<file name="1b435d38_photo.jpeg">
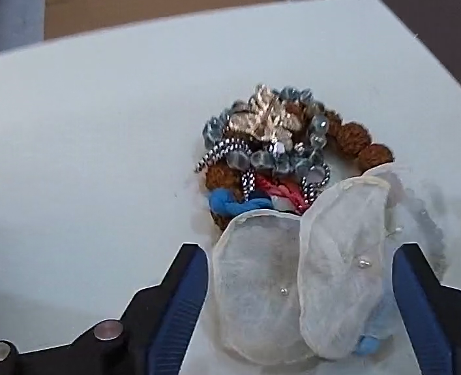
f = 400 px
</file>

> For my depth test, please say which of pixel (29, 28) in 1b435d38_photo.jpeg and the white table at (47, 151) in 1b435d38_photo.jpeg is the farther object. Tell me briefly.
Pixel (29, 28) in 1b435d38_photo.jpeg is the more distant one.
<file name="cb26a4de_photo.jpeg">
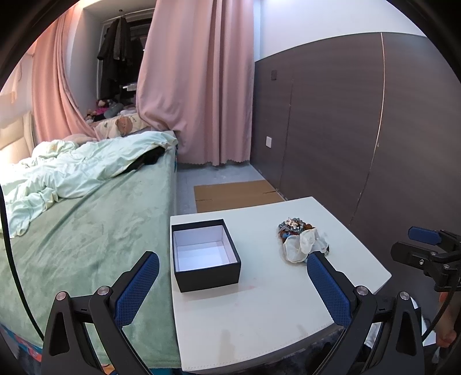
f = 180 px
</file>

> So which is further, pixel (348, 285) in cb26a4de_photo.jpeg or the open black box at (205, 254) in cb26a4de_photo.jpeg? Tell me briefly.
Probably the open black box at (205, 254) in cb26a4de_photo.jpeg.
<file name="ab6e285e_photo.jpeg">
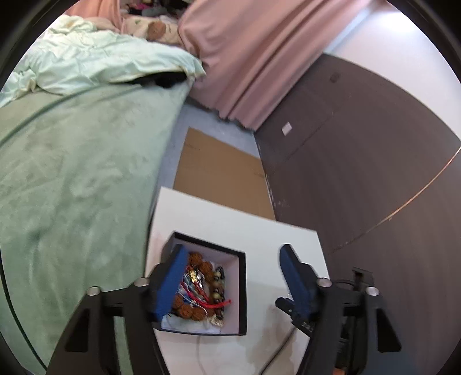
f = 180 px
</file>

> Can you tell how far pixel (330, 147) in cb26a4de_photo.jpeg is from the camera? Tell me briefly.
827 mm.
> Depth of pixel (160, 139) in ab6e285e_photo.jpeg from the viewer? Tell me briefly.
About 372 mm from the camera.
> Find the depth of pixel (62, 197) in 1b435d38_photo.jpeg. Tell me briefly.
180 mm.
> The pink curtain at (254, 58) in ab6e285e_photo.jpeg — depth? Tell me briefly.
Maybe 1090 mm.
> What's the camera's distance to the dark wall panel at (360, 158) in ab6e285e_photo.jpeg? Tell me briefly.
It's roughly 716 mm from the lens.
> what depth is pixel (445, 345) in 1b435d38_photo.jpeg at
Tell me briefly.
70 mm from the camera.
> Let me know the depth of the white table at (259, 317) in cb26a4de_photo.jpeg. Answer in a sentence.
The white table at (259, 317) in cb26a4de_photo.jpeg sits about 231 mm away.
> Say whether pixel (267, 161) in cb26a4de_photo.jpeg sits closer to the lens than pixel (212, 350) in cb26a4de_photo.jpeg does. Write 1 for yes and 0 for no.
0
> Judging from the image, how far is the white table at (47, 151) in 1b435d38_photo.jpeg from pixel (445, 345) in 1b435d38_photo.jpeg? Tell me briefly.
Approximately 190 mm.
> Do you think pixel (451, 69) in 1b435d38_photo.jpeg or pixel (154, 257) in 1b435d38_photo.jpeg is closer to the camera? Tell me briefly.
Looks like pixel (154, 257) in 1b435d38_photo.jpeg.
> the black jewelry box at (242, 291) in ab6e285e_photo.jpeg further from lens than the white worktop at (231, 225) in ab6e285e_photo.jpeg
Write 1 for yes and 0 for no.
0
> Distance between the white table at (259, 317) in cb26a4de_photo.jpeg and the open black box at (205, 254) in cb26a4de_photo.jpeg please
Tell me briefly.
I get 165 mm.
